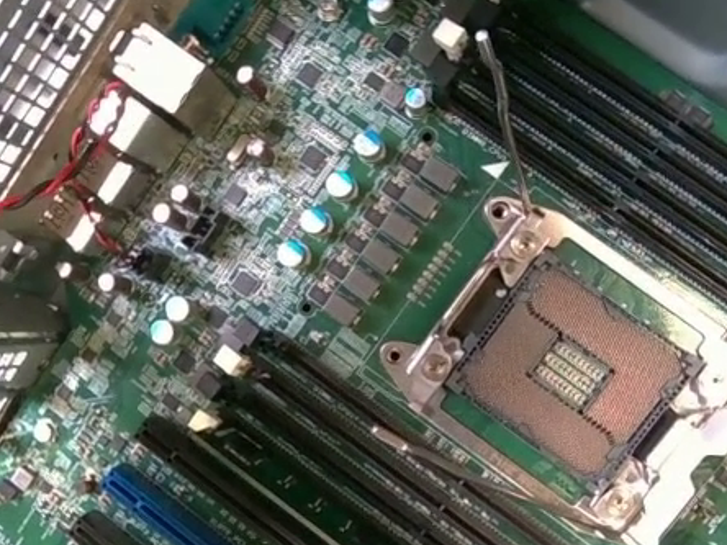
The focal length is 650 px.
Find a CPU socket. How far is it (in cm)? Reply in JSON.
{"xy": [580, 369], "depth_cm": 20.1}
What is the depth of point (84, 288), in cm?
22.1
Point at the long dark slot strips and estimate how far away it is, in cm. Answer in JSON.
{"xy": [406, 481], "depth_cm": 20.4}
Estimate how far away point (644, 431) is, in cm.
19.7
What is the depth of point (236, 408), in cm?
21.5
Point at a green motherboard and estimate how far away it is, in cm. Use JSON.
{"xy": [259, 205], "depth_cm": 21.2}
